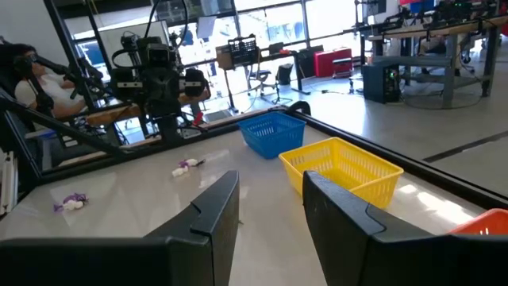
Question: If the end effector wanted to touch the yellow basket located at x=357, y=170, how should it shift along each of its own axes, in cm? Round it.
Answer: 15 to the right, 13 down and 26 forward

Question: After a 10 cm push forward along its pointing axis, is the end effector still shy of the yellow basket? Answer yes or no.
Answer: yes

